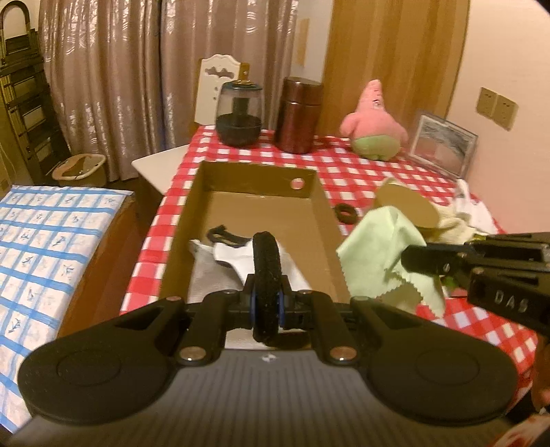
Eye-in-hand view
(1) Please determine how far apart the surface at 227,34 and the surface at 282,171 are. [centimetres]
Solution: 128.6
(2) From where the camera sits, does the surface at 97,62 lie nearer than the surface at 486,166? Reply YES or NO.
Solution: NO
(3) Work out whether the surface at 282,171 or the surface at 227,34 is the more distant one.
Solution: surface at 227,34
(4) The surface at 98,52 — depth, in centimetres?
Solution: 113.7
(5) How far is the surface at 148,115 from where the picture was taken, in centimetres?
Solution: 144.7
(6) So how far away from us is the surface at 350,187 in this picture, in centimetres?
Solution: 55.5
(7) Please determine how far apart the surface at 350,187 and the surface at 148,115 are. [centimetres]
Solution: 144.5
